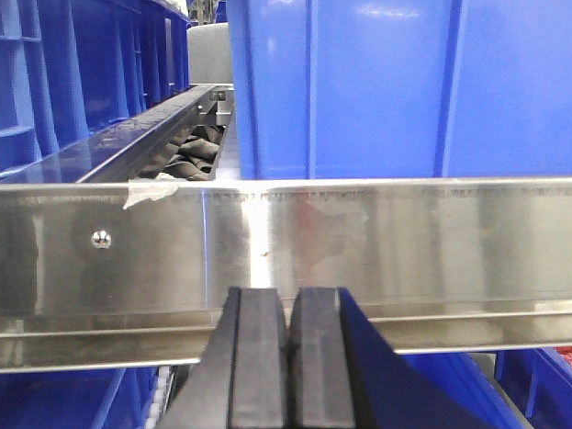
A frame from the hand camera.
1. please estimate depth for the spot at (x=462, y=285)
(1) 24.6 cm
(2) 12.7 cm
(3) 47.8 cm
1
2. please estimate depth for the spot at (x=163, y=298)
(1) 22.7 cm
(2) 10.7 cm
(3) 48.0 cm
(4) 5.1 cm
1
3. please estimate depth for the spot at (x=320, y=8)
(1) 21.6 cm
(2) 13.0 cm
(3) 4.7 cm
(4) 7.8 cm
1
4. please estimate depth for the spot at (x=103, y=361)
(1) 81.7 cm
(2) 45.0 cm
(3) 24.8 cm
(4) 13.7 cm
3
